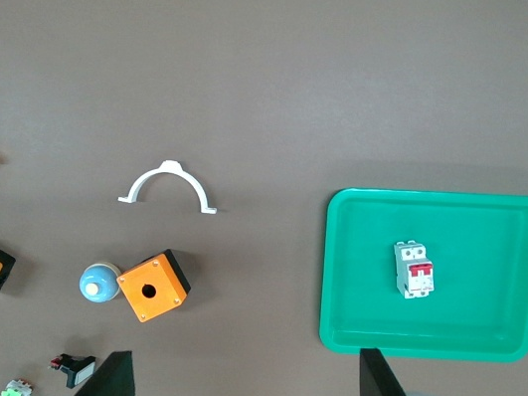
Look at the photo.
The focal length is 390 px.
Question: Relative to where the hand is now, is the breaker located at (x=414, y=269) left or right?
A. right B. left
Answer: A

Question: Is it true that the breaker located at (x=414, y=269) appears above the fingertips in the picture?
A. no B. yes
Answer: B

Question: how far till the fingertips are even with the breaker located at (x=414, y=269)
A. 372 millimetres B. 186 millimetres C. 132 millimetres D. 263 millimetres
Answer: A

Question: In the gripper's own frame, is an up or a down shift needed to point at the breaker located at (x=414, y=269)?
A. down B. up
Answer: A

